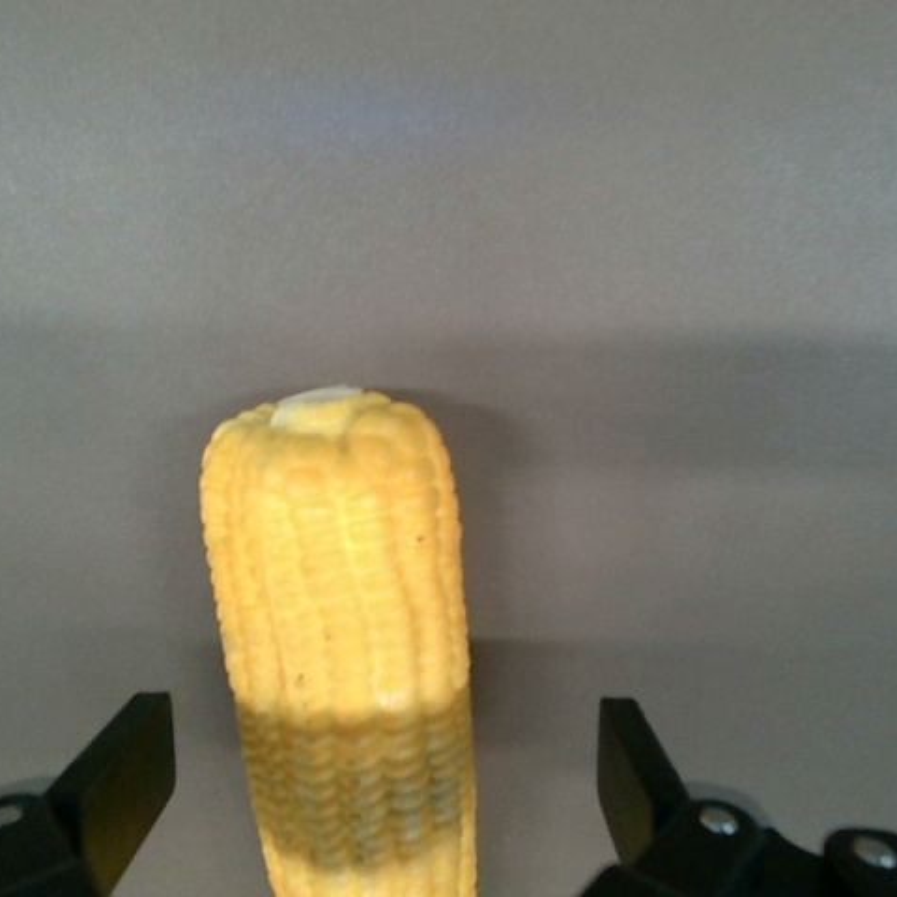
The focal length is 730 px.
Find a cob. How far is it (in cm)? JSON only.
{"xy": [342, 598], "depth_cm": 12.5}
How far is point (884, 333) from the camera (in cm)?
15.7
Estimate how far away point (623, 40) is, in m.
0.145
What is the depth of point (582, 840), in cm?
18.8
